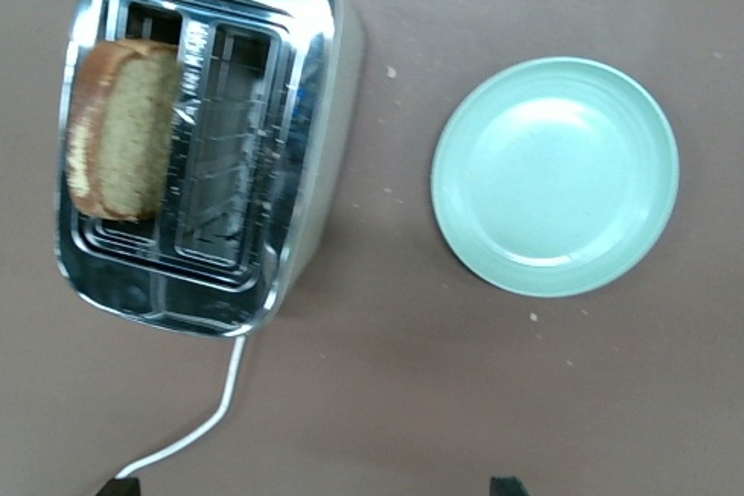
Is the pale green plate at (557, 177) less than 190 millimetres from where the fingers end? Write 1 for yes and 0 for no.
0
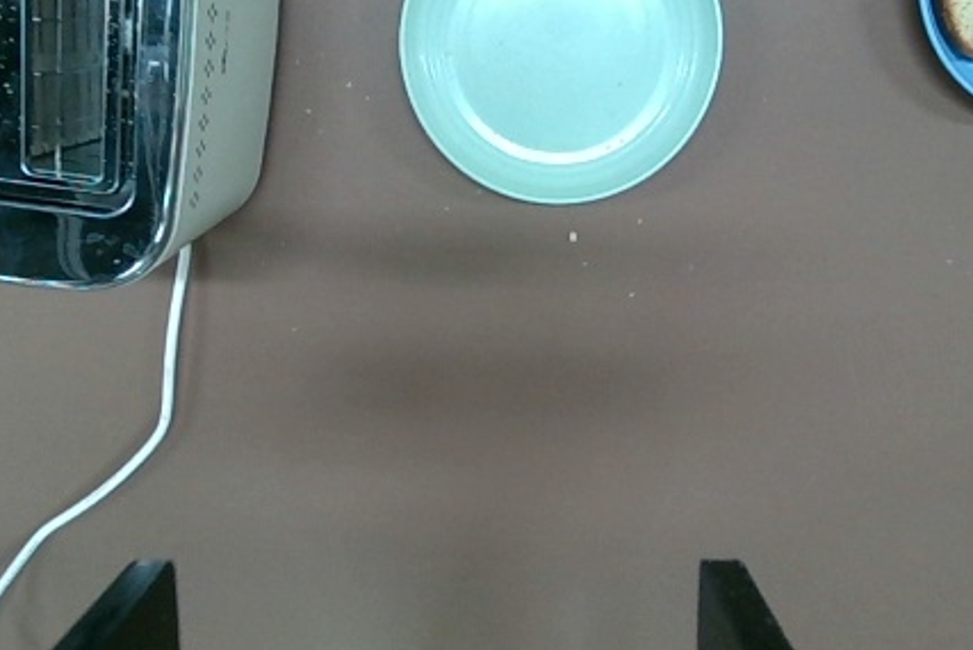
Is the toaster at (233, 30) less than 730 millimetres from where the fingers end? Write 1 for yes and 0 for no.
1
